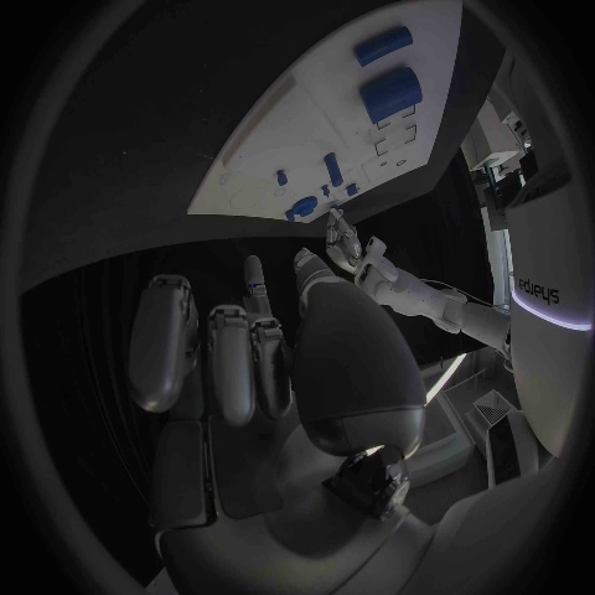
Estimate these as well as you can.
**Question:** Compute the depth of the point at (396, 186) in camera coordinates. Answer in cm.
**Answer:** Roughly 41.8 cm.

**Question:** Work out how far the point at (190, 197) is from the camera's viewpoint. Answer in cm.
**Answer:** Roughly 20.3 cm.

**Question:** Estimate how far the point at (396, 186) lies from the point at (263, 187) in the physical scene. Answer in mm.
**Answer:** Roughly 424 mm.

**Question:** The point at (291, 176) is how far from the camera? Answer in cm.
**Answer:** Roughly 22.7 cm.

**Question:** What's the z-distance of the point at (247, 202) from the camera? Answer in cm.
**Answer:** Roughly 27.9 cm.

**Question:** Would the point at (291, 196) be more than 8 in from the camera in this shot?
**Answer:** Yes.

